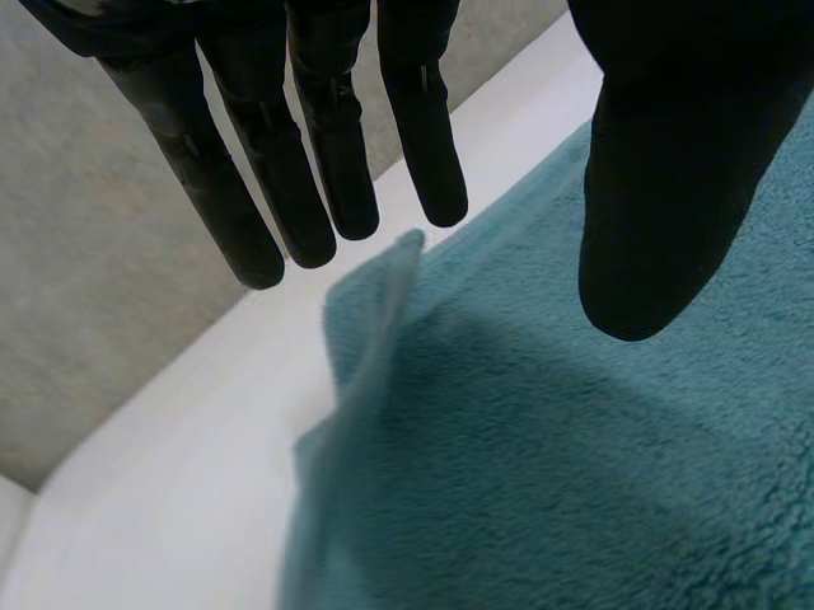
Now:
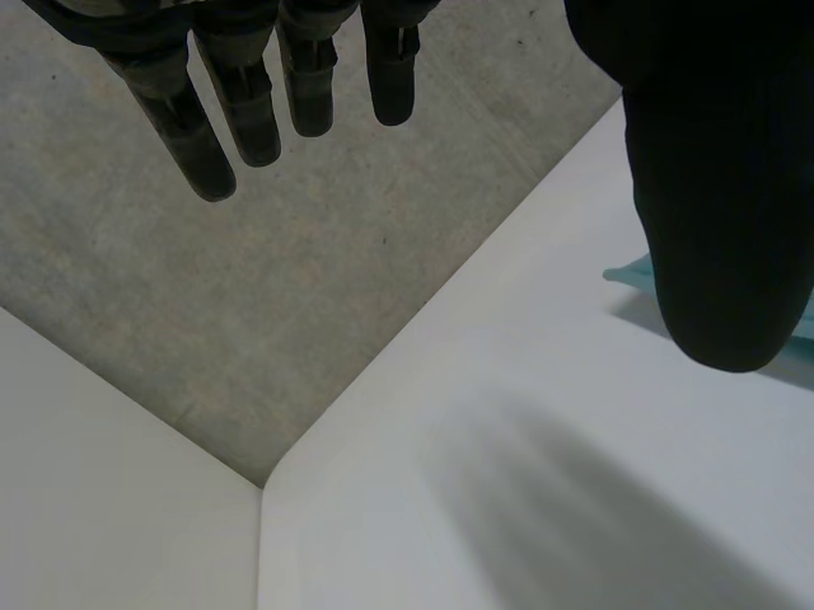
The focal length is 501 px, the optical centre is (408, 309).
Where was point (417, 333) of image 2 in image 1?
[272, 290]
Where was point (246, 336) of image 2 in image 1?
[24, 277]
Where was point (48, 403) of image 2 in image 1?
out of view
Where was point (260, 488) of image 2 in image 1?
[31, 493]
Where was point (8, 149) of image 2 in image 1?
out of view
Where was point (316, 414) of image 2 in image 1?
[128, 393]
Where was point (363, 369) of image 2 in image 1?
[199, 335]
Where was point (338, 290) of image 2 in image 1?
[170, 228]
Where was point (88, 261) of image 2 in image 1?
out of view
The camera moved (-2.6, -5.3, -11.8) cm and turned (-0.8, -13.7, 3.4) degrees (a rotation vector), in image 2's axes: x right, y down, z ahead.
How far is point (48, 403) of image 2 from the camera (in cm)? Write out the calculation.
Same point in image 1: out of view, so can't triangulate
Depth ≈ 48.6 cm
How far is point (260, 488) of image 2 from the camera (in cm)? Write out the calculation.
Same point in image 1: (31, 493)
Lens distortion: small
With the camera's turn undone = (31, 493) rotated by (0.8, 13.7, -3.4) degrees = (203, 478)
Parallax in x = 203 - 260 = -57 px
Pixels from centre = 203 - 408 = -205 px
Depth = (focal length × move right - pixels from centre × move ahead) / parallax = (501 × (-2.6) - (-205) × (-11.8)) / (-57) = (-1302.6 - 2419) / (-57) = -3721.6 / (-57) = 65.3 cm
